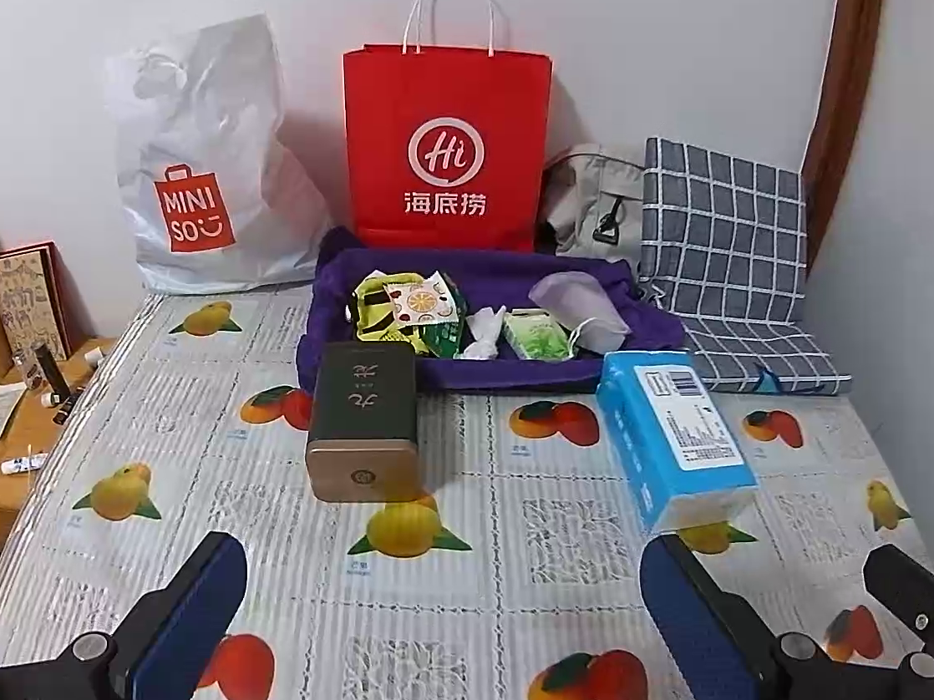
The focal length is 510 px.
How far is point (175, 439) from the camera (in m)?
0.42
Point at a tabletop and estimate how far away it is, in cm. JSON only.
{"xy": [453, 660], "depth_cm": 30.1}
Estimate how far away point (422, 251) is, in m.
0.60
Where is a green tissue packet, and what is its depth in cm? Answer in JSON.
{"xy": [536, 332], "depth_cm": 50.2}
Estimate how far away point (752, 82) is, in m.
0.56
